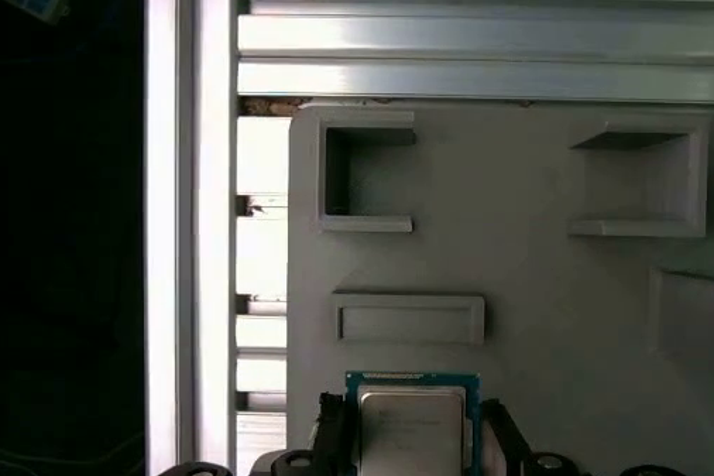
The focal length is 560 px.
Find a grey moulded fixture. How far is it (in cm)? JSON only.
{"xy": [644, 160], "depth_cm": 20.9}
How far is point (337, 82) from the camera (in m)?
0.222
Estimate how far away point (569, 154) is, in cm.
21.3
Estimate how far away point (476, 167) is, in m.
0.215
